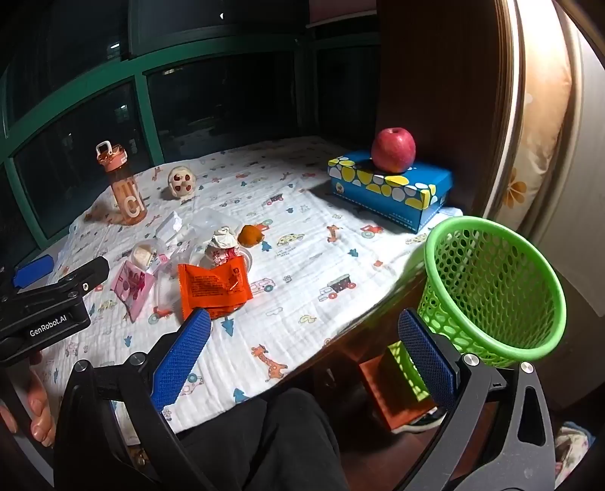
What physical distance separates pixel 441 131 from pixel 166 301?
23.41 inches

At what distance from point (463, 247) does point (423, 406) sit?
351 millimetres

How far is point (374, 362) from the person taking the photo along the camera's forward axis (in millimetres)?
472

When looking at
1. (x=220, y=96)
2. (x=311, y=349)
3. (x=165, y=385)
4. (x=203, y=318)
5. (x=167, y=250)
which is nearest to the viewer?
(x=165, y=385)

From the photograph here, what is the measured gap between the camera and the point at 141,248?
33.6cm

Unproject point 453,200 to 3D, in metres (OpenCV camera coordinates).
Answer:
(0.322, -0.093, 0.424)

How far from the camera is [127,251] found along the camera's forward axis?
1.349 feet

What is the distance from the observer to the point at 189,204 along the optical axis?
0.55 m

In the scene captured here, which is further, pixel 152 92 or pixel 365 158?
pixel 152 92

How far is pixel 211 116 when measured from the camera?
698 mm

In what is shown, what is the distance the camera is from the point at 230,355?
240mm

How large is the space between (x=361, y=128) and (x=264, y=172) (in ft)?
1.23

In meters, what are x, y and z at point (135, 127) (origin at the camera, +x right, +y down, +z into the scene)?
(-0.562, -0.389, 0.550)

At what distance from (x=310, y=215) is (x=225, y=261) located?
0.20 meters

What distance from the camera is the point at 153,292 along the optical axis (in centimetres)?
32.1

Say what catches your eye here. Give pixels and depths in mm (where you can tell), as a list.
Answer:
- crumpled paper ball (223, 240): 316 mm
- orange peel (250, 235): 397 mm
- pink wrapper (132, 287): 308 mm
- green mesh basket (492, 287)
- orange wrapper (213, 289): 278 mm

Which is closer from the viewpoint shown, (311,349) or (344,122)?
(311,349)

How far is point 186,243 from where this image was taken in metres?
0.38
